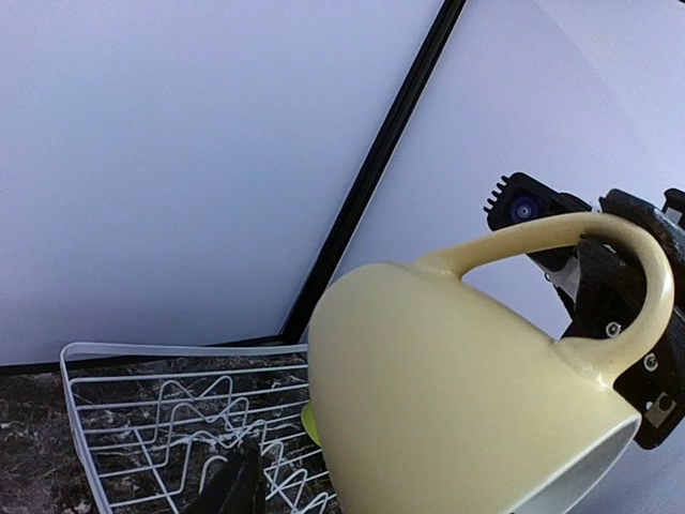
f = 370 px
A string stretched from the point at (160,148) to the point at (438,160) would measure 46 centimeters.
The z-distance from the camera to the point at (160,148) is 35 centimeters.
Comparing the point at (154,261) with the point at (165,108), the nearer to the camera is the point at (165,108).
The segment joining the point at (165,434) and the point at (131,475) has a length of 7 centimeters.
Measured from the camera, the point at (438,160) is 62 centimeters away.
The estimated depth of the point at (131,475) from the camera is 26 centimeters.
Depth-wise, of the point at (165,434) and the point at (253,386), the nearer is the point at (165,434).
The point at (253,386) and the point at (154,261) are 22 centimeters apart.
